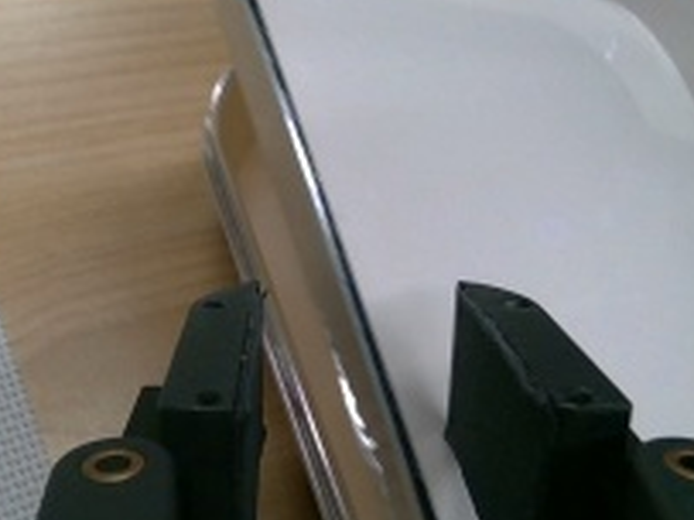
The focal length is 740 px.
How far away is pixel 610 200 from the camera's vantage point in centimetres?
18.0

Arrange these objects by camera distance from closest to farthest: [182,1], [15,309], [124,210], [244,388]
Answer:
[244,388]
[15,309]
[124,210]
[182,1]

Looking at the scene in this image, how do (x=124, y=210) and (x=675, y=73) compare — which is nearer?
(x=124, y=210)

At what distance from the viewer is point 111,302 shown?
0.142 metres

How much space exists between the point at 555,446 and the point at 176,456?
0.037 meters

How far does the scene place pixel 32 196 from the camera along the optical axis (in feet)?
0.492

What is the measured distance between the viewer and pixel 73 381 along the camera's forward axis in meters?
0.131

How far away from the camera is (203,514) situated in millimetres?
73

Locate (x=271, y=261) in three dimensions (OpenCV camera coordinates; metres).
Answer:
(-0.012, 0.000, 0.120)

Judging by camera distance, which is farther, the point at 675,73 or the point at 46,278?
the point at 675,73

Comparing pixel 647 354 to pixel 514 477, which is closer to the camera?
pixel 514 477

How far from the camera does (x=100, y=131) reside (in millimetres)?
166

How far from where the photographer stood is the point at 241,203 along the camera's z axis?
5.30 inches

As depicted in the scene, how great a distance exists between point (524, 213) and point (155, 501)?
4.90 inches

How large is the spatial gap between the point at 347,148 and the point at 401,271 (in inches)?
1.17

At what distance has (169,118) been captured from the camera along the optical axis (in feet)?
0.573

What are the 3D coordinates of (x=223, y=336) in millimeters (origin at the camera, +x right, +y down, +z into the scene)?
(-15, 9, 86)

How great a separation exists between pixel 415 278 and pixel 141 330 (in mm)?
54

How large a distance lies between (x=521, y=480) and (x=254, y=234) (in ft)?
0.217

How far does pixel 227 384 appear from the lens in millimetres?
76

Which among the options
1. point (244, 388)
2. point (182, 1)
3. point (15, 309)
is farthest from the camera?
point (182, 1)

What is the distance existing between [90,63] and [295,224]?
10.0 centimetres

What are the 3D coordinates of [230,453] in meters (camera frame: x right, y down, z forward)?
(-0.012, 0.019, 0.072)
